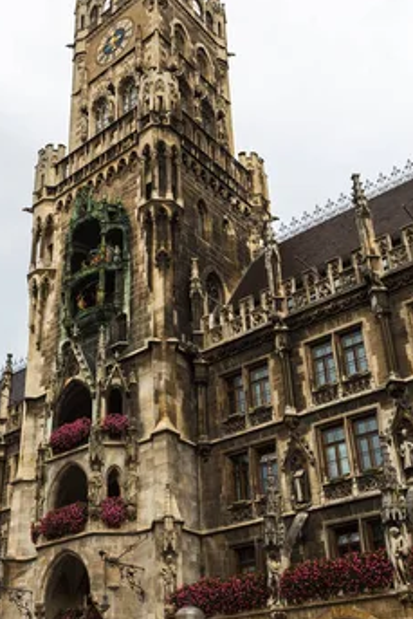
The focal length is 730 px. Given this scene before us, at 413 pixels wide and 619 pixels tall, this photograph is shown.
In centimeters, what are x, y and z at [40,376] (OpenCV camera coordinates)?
(-762, 306, 3283)

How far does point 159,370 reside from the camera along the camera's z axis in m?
28.0

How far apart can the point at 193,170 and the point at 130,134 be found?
11.3ft

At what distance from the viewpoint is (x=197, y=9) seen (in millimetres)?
46203

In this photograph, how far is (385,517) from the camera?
2058cm

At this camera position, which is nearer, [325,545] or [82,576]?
[325,545]

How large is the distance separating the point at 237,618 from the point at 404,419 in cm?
813

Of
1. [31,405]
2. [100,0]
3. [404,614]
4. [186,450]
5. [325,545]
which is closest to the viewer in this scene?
[404,614]

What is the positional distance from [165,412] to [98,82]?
22.9 meters

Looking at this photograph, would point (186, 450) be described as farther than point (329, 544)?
Yes

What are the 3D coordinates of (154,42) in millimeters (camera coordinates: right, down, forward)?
(-2754, -13725, 38718)

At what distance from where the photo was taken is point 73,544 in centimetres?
2581

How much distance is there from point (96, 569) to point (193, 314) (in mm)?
11195

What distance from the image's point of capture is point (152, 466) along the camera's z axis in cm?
2613

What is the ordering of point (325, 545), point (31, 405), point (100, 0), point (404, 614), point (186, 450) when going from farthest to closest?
point (100, 0)
point (31, 405)
point (186, 450)
point (325, 545)
point (404, 614)

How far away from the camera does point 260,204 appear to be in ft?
130

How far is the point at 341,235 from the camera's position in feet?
105

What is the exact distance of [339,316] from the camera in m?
26.2

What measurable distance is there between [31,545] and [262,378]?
11594 mm

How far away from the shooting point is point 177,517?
975 inches

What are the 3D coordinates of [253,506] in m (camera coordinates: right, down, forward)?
(1.66, 6.94, 25.30)

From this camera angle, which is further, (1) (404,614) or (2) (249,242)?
(2) (249,242)

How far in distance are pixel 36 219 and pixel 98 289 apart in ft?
25.5
